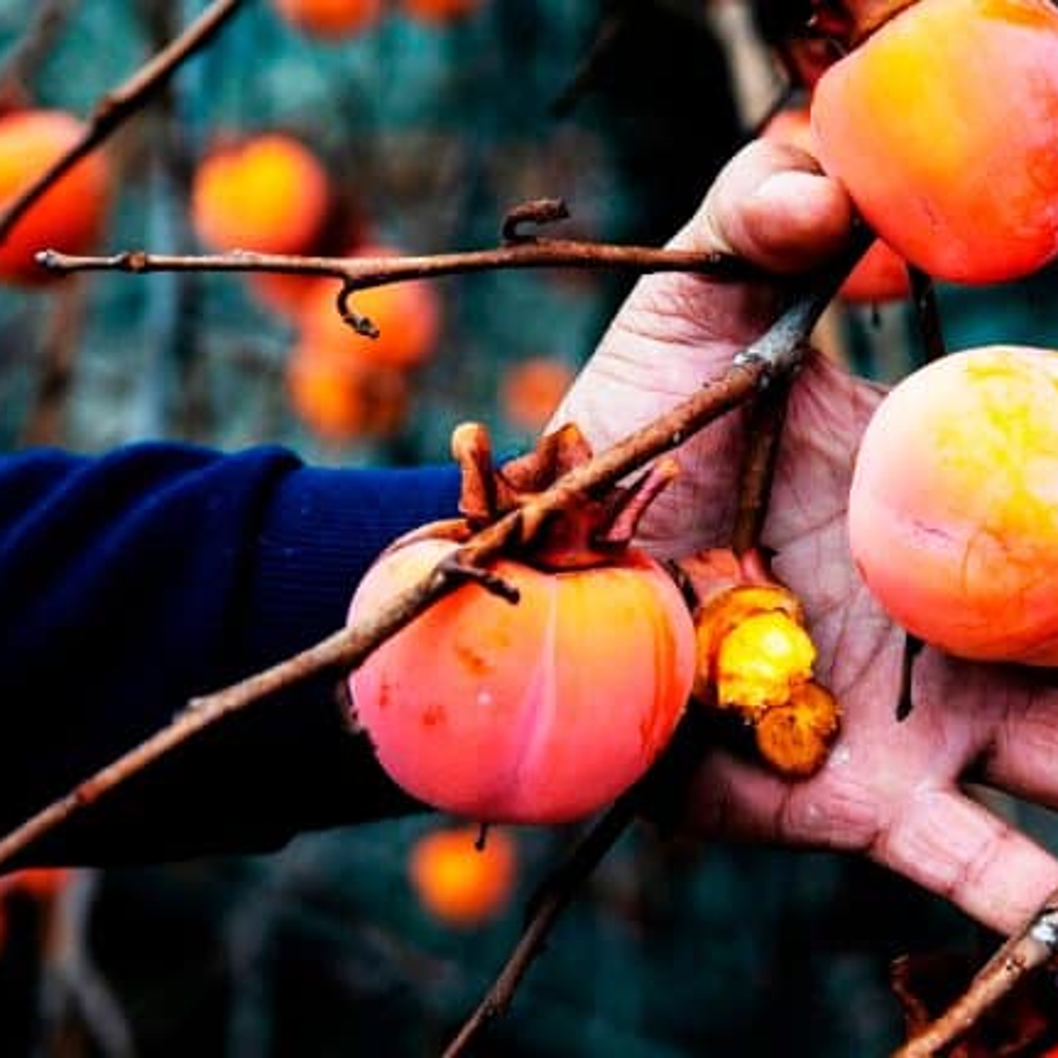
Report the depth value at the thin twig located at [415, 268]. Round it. 45cm
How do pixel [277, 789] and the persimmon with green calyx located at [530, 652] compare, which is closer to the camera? the persimmon with green calyx located at [530, 652]
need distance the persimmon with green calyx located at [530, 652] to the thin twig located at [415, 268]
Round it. 8cm
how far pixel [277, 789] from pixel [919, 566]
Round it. 22cm
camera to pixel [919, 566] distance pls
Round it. 48cm
